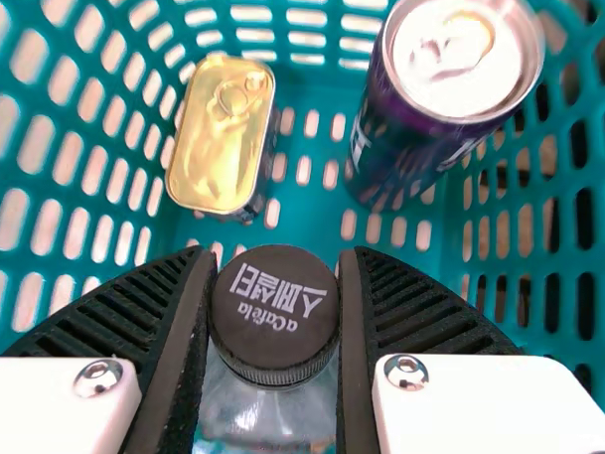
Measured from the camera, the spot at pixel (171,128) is 26 cm away.
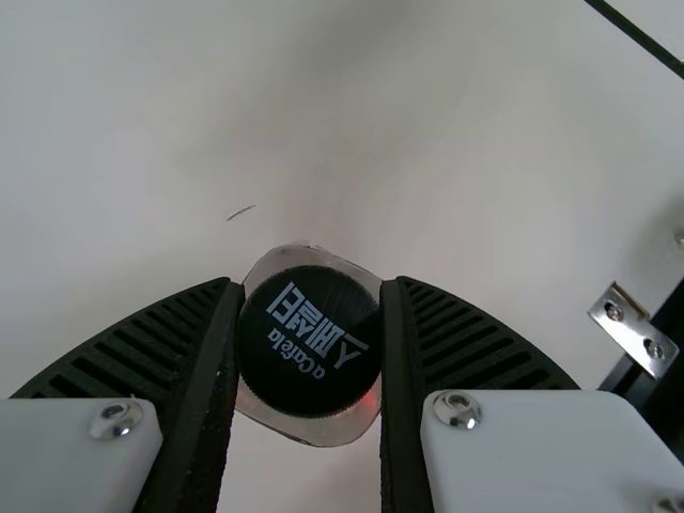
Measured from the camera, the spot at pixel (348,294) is 11 cm away.
